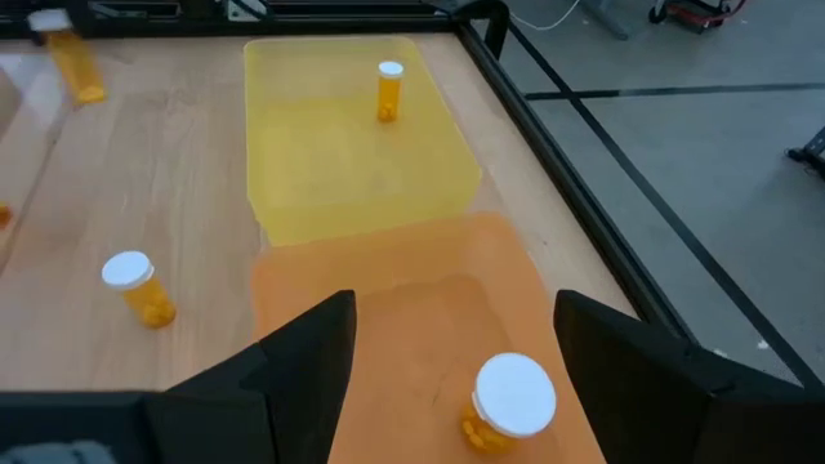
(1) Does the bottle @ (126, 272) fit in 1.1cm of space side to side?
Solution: No.
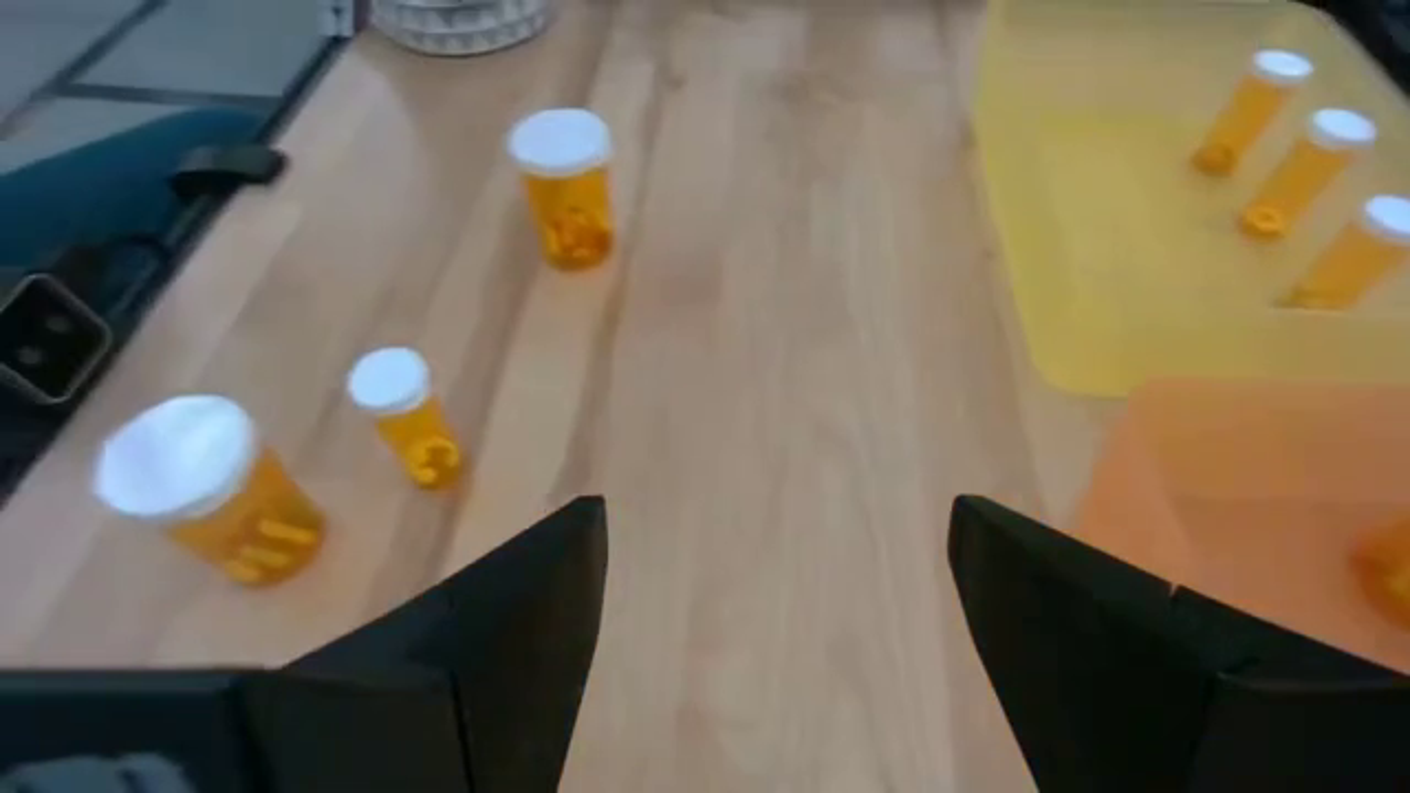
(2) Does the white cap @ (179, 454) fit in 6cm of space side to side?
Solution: Yes.
